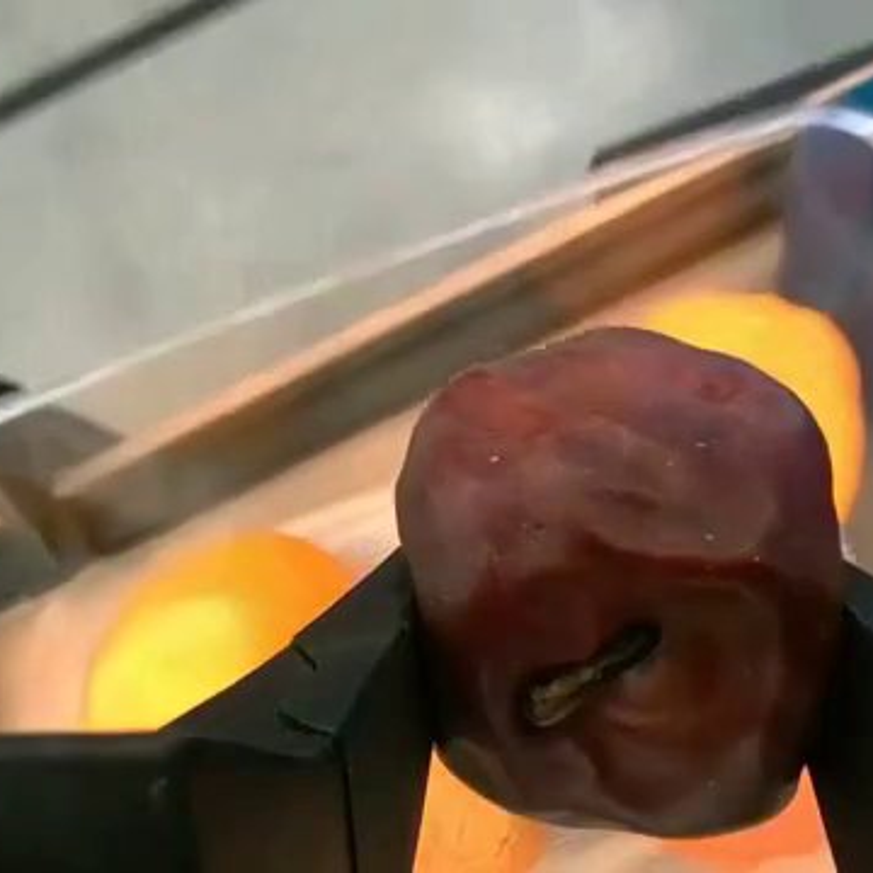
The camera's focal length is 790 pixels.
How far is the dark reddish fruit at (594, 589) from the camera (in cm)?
8.7
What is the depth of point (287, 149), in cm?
134.4
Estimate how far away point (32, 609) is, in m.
0.271
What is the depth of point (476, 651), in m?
0.084
